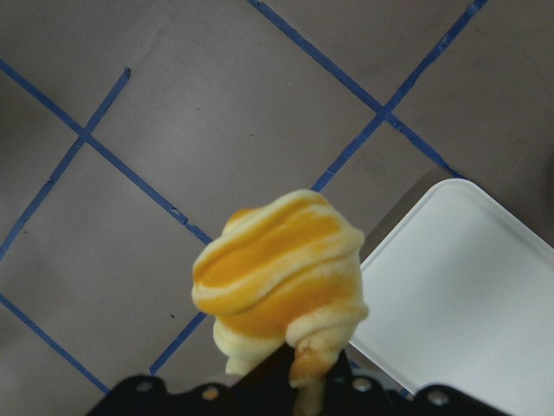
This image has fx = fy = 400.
Give me the depth of the spot at (144, 394). (Unit: centimeters) Roughly is fine.
About 10 centimeters.
Camera-to-spot at (233, 88) range? (Unit: centimeters) Roughly is fine.
About 44 centimeters.
Please tell me whether the spot at (471, 336) or the spot at (234, 318) is farther from the camera.
The spot at (471, 336).
Quick one: depth of the spot at (505, 126)? (Unit: centimeters) Roughly is fine.
About 41 centimeters.
How far into the scene is the spot at (365, 128), counting from the camera? (Unit: centimeters) Roughly is fine.
About 43 centimeters.
I want to know how far the spot at (380, 246) is from the camera. (Unit: centimeters) Roughly is fine.
About 45 centimeters.
how far the spot at (505, 126) from the spot at (365, 128)
(Unit: centimeters) Roughly is fine.
About 14 centimeters.
